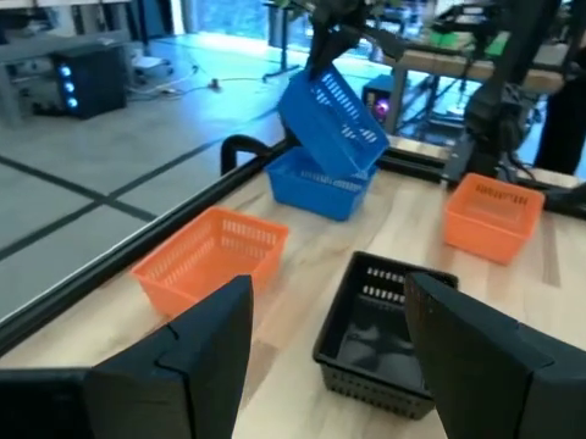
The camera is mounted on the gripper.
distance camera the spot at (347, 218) 59 centimetres
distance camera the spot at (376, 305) 44 centimetres
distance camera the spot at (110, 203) 217 centimetres
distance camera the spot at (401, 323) 42 centimetres
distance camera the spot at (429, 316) 9 centimetres
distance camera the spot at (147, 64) 405 centimetres
